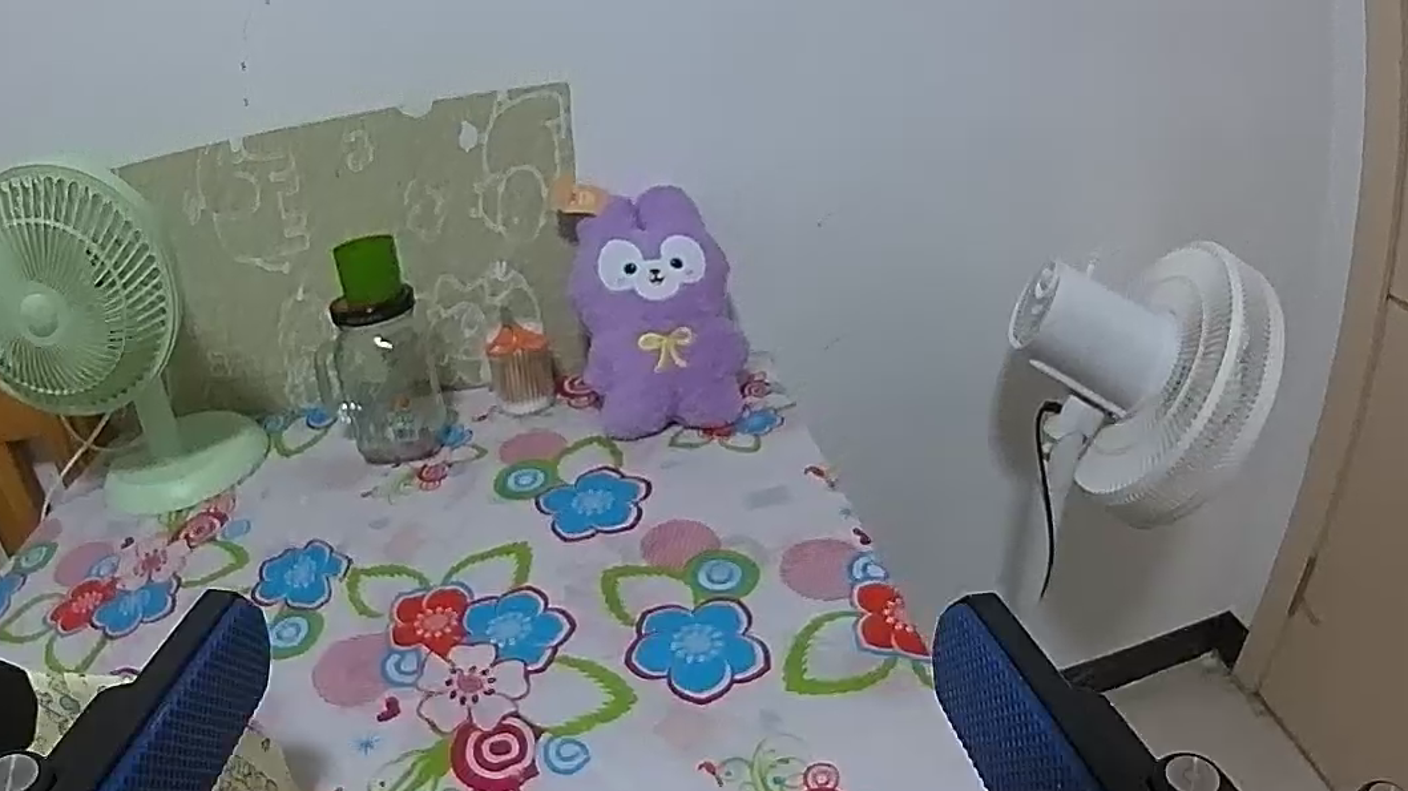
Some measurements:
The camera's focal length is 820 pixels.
If the purple plush rabbit is pushed straight away from the white floor fan seen at column 1170, row 366, which way does the purple plush rabbit slide in the image, left or right? -> left
Which way should the green lid be pushed to move it toward the middle of the photo, right or left? -> right
Rotate the picture 90 degrees clockwise. Does the white floor fan seen at column 1170, row 366 end up below or above the green desk fan seen at column 61, row 282? -> below
A tight bounding box around the green desk fan seen at column 61, row 282 must grow to also include the green lid. Which side edge has to be pushed outward, the left or right one? -> right
